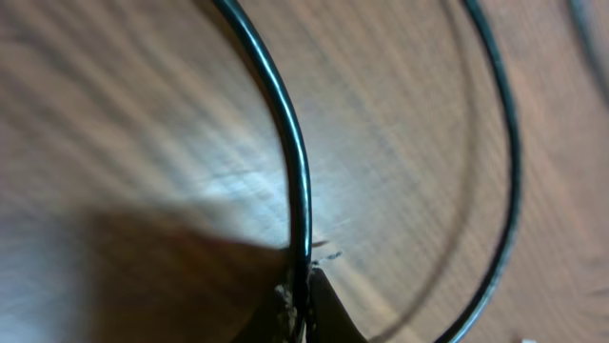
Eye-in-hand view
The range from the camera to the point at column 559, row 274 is 17.5 cm.
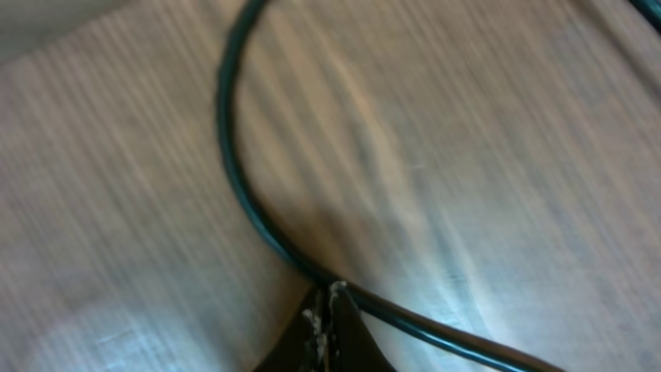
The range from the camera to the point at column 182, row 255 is 9.8 cm.
